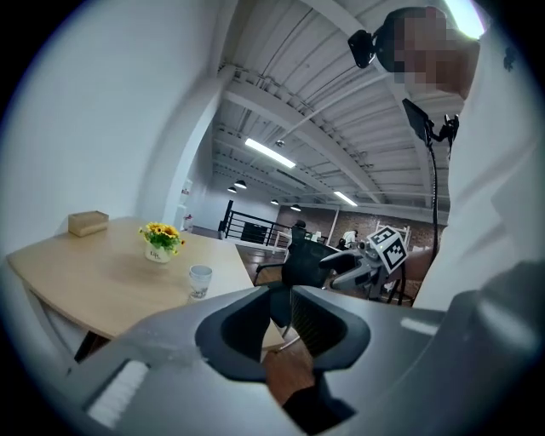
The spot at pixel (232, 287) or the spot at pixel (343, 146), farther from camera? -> That's the spot at pixel (343, 146).
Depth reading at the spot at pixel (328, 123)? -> That's 1.84 m.
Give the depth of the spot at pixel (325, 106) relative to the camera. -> Approximately 1.20 m.
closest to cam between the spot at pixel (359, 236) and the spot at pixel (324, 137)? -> Should be the spot at pixel (324, 137).
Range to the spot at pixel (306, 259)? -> It's 1.18 m away.
